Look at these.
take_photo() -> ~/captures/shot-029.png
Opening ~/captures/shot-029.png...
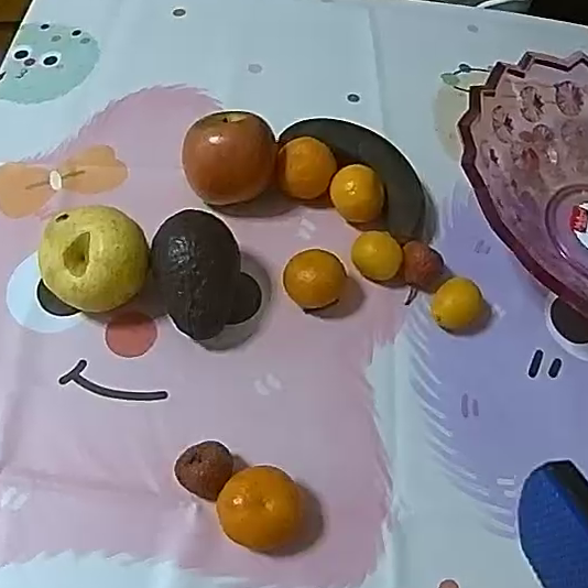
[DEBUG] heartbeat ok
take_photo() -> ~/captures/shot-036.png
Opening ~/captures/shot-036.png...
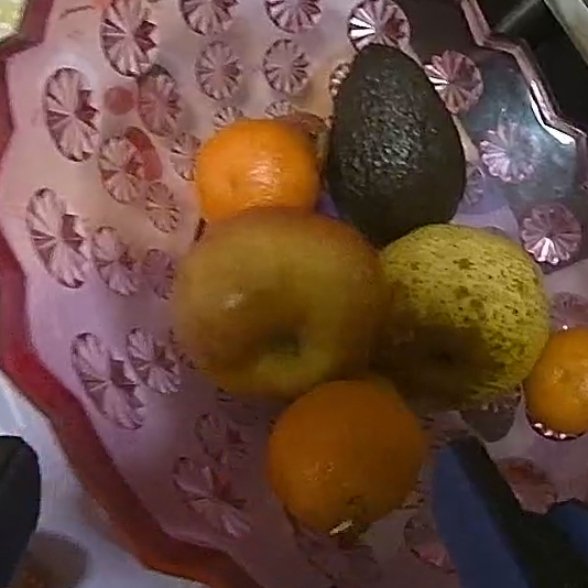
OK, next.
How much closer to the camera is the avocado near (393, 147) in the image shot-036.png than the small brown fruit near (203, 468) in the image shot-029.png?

12.4 cm

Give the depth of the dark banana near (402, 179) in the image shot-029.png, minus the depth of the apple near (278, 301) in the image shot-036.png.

29.3 cm

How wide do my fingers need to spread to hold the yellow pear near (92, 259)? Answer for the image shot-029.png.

7.2 cm

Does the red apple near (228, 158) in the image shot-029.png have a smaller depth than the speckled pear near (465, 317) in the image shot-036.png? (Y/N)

N

